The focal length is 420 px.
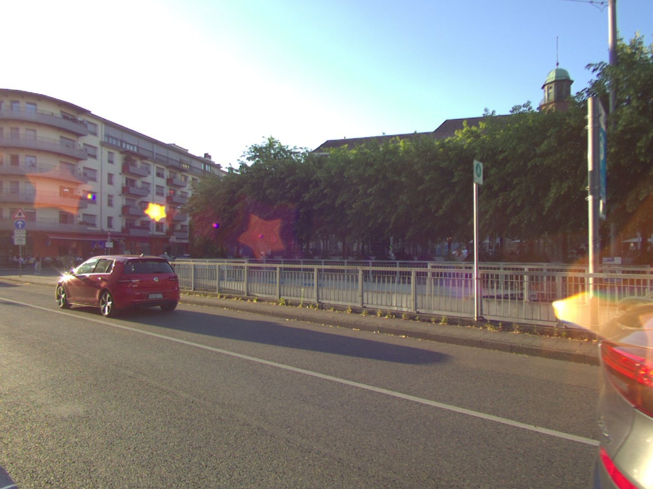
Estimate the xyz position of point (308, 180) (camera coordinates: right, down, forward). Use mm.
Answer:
(-1111, -3836, 26008)

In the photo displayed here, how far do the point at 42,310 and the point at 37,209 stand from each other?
135 feet

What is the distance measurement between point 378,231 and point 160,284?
1527 centimetres

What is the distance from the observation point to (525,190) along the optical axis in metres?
17.4

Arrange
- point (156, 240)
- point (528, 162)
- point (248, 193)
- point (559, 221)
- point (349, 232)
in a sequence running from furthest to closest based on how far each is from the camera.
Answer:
point (156, 240) > point (248, 193) > point (349, 232) > point (559, 221) > point (528, 162)

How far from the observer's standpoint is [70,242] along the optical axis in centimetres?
5435

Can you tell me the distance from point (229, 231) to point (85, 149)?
112 ft

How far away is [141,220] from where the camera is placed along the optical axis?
60.0 meters

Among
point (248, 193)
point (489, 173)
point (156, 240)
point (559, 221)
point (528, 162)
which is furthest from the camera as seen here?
point (156, 240)

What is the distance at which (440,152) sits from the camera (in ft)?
67.8

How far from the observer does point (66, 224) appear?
1913 inches

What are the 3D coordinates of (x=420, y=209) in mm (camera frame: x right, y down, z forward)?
(4542, -1671, 20441)

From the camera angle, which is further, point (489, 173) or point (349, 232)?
point (349, 232)

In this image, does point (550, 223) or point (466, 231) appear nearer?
point (550, 223)

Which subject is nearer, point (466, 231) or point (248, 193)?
point (466, 231)

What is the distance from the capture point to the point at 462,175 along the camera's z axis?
1923cm

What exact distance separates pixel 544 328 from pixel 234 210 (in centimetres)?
2040

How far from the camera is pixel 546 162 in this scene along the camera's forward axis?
1572cm

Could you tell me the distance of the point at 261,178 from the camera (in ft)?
89.0

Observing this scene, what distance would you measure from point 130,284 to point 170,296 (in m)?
0.89

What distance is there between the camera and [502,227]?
770 inches

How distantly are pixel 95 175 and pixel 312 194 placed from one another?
1566 inches

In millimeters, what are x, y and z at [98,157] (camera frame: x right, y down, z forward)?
(-28959, -10690, 51839)
